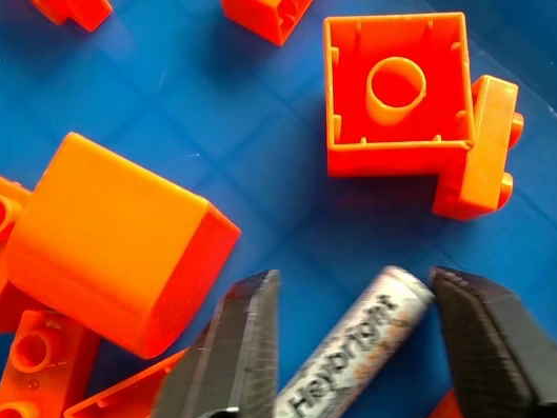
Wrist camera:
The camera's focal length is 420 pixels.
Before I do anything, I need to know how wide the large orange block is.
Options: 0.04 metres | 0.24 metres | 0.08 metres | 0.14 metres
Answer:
0.04 metres
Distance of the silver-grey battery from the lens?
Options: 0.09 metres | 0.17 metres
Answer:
0.09 metres
